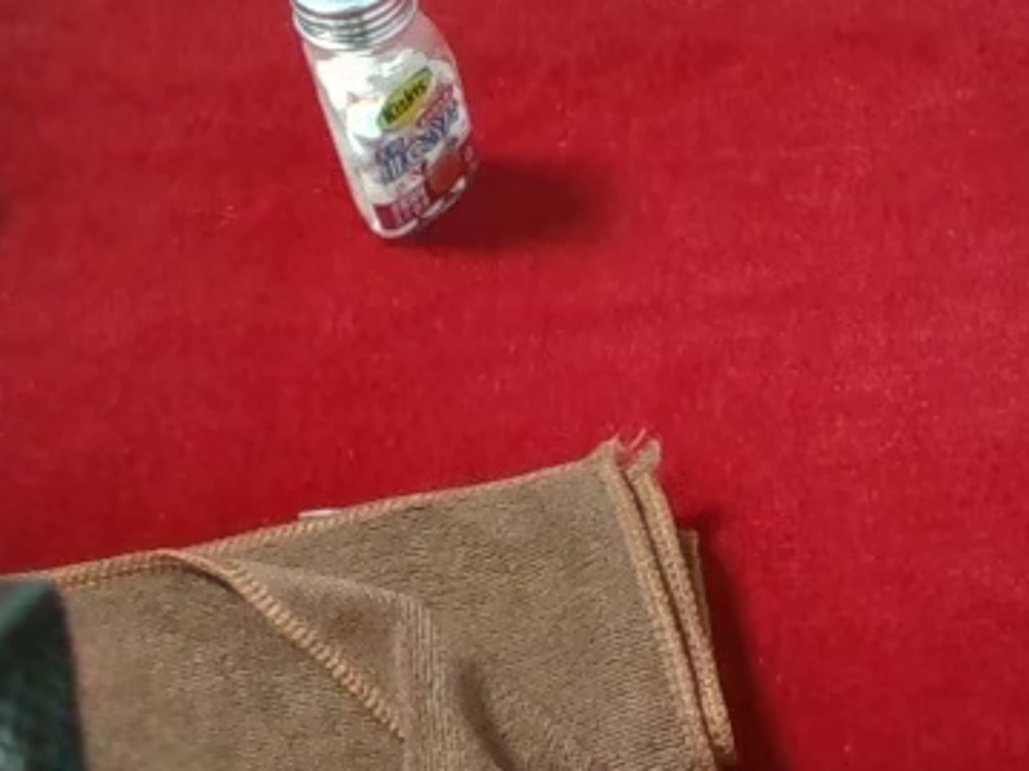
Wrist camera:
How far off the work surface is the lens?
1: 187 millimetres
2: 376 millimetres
2: 376 millimetres
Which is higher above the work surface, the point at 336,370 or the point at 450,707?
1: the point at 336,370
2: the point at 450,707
2: the point at 450,707
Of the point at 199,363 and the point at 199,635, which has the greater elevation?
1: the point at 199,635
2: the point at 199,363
1: the point at 199,635
